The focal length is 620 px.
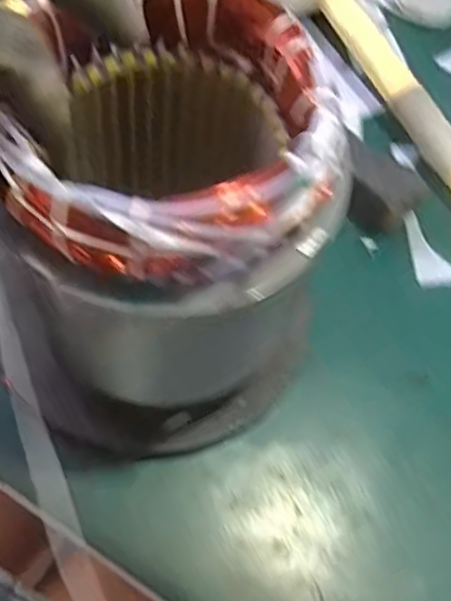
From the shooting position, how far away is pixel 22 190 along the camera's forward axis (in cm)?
22.0

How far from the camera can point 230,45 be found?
0.964ft

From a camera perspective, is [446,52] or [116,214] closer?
[116,214]

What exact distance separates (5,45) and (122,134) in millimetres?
125

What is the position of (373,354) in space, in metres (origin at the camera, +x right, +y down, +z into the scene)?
(0.093, 0.036, 0.403)

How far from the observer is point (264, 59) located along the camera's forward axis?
0.276 metres

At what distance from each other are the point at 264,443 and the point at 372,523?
0.076 m

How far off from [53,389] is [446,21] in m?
0.470

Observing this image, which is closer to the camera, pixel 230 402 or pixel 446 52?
pixel 230 402

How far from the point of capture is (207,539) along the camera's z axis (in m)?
0.352

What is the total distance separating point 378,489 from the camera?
1.185 ft

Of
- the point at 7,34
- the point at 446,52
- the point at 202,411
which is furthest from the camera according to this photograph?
the point at 446,52

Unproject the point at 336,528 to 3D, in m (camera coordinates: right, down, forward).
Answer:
(0.063, 0.133, 0.353)

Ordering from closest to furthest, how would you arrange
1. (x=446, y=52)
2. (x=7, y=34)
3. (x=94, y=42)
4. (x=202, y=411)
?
(x=7, y=34), (x=94, y=42), (x=202, y=411), (x=446, y=52)

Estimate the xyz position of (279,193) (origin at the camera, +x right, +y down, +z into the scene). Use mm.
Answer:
(18, -36, 224)

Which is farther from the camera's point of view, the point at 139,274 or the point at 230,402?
the point at 230,402

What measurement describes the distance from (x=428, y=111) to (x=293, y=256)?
0.272 meters

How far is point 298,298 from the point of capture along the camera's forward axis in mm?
379

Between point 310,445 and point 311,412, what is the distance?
0.82 inches

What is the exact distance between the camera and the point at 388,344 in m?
0.408

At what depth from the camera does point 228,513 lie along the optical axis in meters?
0.354

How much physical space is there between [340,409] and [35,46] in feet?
0.871

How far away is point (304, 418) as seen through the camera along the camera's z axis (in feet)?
1.227
